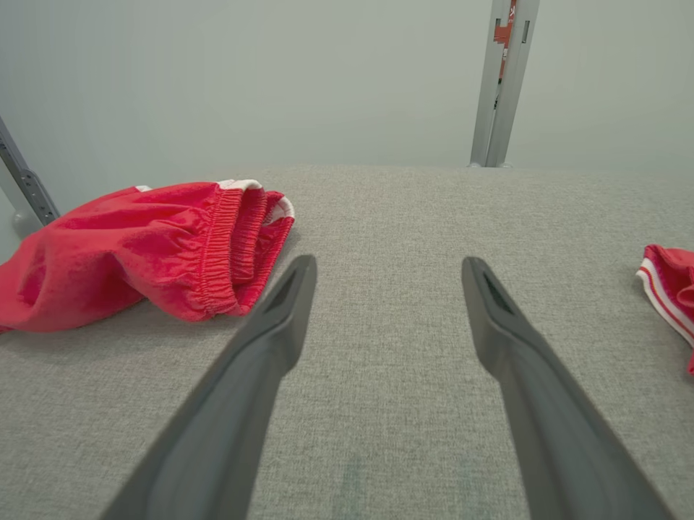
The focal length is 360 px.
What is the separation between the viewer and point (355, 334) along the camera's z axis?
0.214 meters

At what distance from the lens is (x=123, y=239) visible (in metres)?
0.189

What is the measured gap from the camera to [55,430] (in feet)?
0.620

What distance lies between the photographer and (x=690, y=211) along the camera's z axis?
29.3 cm

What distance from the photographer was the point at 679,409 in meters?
0.161

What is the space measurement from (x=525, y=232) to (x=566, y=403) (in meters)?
0.251

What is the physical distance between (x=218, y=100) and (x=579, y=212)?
2.148 ft

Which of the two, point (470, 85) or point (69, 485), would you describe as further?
point (470, 85)

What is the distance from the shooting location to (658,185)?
343 millimetres

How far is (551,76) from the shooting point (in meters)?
0.595

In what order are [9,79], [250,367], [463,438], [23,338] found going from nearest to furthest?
1. [250,367]
2. [463,438]
3. [23,338]
4. [9,79]

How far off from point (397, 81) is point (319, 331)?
56.9cm

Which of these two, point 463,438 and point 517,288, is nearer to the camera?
point 463,438

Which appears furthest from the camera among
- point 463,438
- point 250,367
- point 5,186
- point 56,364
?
point 5,186

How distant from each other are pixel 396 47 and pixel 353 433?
0.633 meters

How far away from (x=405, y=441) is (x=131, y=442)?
0.134 metres

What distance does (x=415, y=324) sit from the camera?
0.215m

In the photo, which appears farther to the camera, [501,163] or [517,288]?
[501,163]

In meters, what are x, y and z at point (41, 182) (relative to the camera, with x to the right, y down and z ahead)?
(-0.694, -0.177, 0.831)

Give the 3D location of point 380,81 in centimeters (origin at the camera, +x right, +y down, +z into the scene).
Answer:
(6.3, -33.1, 63.7)

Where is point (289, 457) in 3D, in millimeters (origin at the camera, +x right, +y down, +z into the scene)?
(-26, 92, 168)

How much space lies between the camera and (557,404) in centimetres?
6.0

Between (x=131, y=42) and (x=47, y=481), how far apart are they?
28.44 inches
